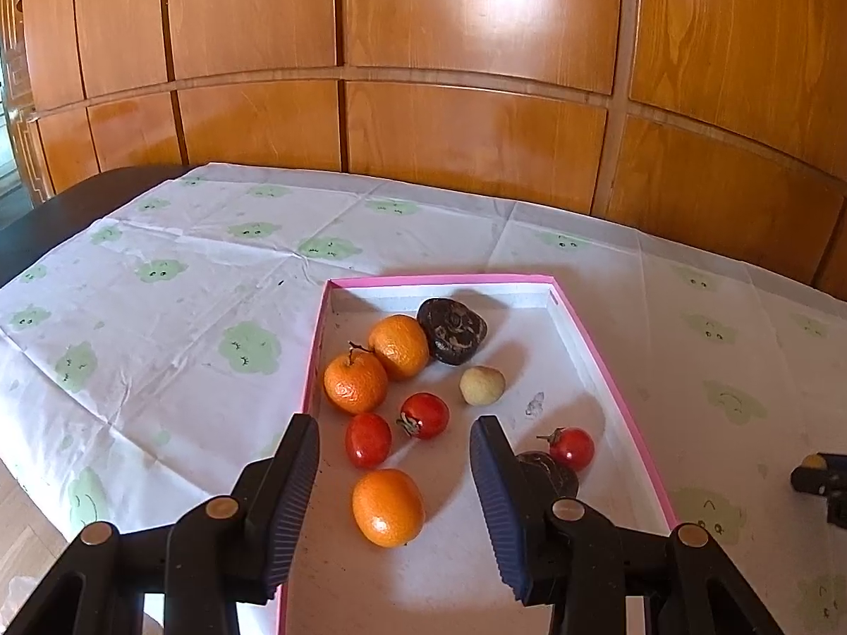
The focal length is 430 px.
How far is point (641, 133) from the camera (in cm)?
45.2
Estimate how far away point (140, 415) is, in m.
0.26
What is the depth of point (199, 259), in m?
0.44
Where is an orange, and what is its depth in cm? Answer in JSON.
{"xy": [389, 514], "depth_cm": 18.3}
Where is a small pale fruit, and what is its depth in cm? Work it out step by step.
Pixel: (484, 384)
Edges: (460, 385), (506, 385)
Size in the image = 506 - 460 = 46 px
Real size ≈ 2.9 cm
Depth = focal length · real size / size in the image = 430 · 2.9 / 46 = 27.1 cm
